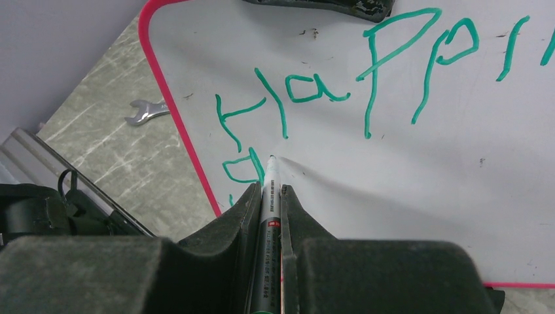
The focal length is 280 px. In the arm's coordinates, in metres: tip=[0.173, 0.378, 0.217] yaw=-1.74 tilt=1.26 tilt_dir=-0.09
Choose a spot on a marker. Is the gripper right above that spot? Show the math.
Marker: at (264, 284)
Spot straight below the gripper: (271, 191)
Offset right in the image ≈ 0.012 m (as if seen from straight overhead; perspective puts the point's pixel left of the landing spot)
Offset up in the image ≈ -0.043 m
Image right, in the arm's axes = (cos(yaw), sin(yaw)) = (cos(-1.74), sin(-1.74)) = (-0.168, -0.986)
Image up, in the arm's axes = (-sin(yaw), cos(yaw)) = (0.986, -0.168)
Move = offset right · image right + offset up · image up = 0.012 · (-0.168, -0.986) + (-0.043) · (0.986, -0.168) = (-0.044, -0.005) m
Goal = tip + move = (0.173, 0.378) + (-0.044, -0.005) = (0.129, 0.373) m
Length of the move = √((-0.044)² + (-0.005)²) = 0.044 m
Lined up (within 0.02 m)? 0.044 ≥ 0.02, so no
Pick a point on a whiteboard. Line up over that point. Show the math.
Whiteboard: at (415, 169)
Spot straight below the gripper: (271, 191)
Offset right in the image ≈ 0.085 m
Offset up in the image ≈ 0.027 m
Image right, in the arm's axes = (cos(yaw), sin(yaw)) = (cos(-1.74), sin(-1.74)) = (-0.168, -0.986)
Image up, in the arm's axes = (-sin(yaw), cos(yaw)) = (0.986, -0.168)
Move = offset right · image right + offset up · image up = 0.085 · (-0.168, -0.986) + 0.027 · (0.986, -0.168) = (0.012, -0.088) m
Goal = tip + move = (0.173, 0.378) + (0.012, -0.088) = (0.185, 0.290) m
Length of the move = √(0.012² + (-0.088)²) = 0.089 m
Lined up to begin with (within 0.02 m)? 0.089 ≥ 0.02, so no
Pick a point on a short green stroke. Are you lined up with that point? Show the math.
Short green stroke: at (525, 19)
Spot straight below the gripper: (271, 191)
Offset right in the image ≈ 0.132 m
Offset up in the image ≈ 0.076 m
Image right, in the arm's axes = (cos(yaw), sin(yaw)) = (cos(-1.74), sin(-1.74)) = (-0.168, -0.986)
Image up, in the arm's axes = (-sin(yaw), cos(yaw)) = (0.986, -0.168)
Move = offset right · image right + offset up · image up = 0.132 · (-0.168, -0.986) + 0.076 · (0.986, -0.168) = (0.053, -0.143) m
Goal = tip + move = (0.173, 0.378) + (0.053, -0.143) = (0.226, 0.235) m
Length of the move = √(0.053² + (-0.143)²) = 0.153 m
Lined up (within 0.02 m)? 0.153 ≥ 0.02, so no
